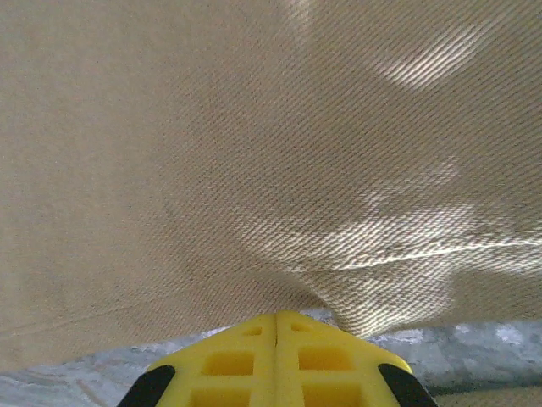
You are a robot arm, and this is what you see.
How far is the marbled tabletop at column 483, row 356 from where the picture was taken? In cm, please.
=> 9 cm.
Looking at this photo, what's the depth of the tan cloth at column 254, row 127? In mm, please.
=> 98 mm.
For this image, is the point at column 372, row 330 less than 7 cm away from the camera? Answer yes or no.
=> No.
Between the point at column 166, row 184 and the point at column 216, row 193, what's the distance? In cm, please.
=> 2 cm.
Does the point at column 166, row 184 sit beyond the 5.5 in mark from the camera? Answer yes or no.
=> No.
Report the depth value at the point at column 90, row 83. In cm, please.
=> 11 cm.
